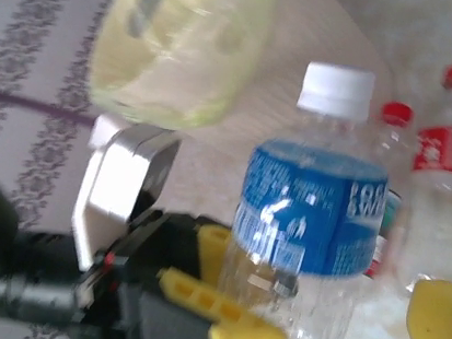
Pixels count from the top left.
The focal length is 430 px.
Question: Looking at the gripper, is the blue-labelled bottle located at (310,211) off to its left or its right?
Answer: right

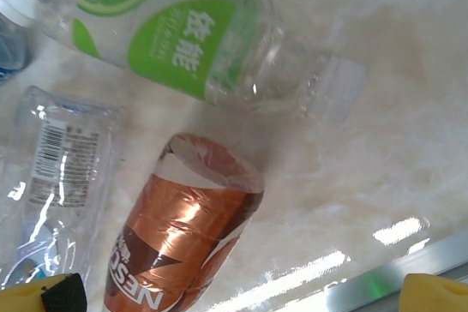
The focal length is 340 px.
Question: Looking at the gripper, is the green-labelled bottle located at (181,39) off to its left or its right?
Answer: left

